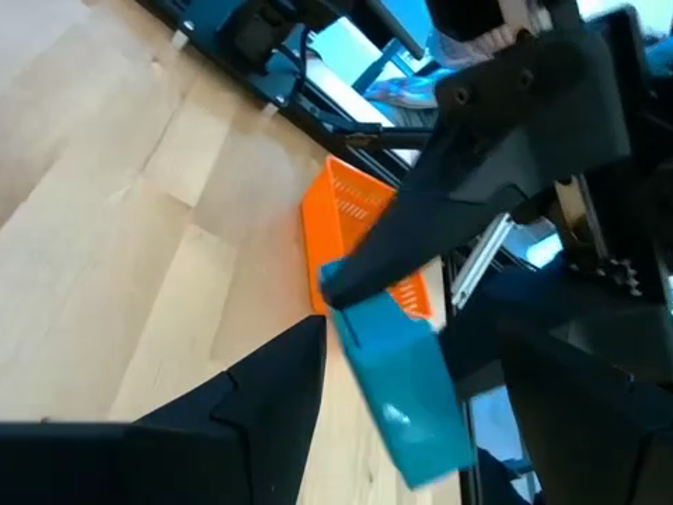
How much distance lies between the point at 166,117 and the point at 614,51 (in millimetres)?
368

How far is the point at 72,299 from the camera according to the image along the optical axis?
27.8 cm

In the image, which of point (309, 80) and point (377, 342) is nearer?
point (377, 342)

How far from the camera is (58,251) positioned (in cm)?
28.6

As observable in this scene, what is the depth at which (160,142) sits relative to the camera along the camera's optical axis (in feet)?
1.249

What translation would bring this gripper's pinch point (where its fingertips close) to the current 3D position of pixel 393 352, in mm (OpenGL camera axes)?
(-7, 1, 22)

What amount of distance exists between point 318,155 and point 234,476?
496 millimetres

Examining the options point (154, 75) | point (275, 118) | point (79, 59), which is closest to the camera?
point (79, 59)

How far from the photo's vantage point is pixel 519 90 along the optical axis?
0.111m

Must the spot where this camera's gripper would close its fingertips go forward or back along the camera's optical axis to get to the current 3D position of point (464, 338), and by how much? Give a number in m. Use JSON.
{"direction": "forward", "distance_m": 0.018}

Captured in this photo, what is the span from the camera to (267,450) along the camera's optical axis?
67 mm

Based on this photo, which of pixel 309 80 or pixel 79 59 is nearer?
pixel 79 59

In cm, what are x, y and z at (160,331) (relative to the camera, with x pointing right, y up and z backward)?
(-11.4, -5.2, -30.4)

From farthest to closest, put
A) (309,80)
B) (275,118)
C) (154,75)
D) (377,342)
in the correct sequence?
(309,80) → (275,118) → (154,75) → (377,342)

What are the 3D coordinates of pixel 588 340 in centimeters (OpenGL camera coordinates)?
(7.0, -2.4, -12.1)

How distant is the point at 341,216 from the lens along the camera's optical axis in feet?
1.636

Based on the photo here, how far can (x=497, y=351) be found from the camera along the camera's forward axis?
0.118m

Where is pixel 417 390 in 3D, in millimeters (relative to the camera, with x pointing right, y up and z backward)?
(16, -27, -88)

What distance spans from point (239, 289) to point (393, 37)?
602 millimetres

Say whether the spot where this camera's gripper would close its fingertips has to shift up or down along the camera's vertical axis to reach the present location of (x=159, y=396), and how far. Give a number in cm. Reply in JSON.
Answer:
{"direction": "down", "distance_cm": 6.8}

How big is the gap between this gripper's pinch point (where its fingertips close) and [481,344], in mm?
26

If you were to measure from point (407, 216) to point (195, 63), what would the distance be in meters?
0.420

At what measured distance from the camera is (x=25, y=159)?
11.82 inches

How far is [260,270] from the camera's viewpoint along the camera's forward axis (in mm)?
389

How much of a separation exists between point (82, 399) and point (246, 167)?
24.6cm

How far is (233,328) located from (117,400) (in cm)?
9.5

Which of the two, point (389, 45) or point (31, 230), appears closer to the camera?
point (31, 230)
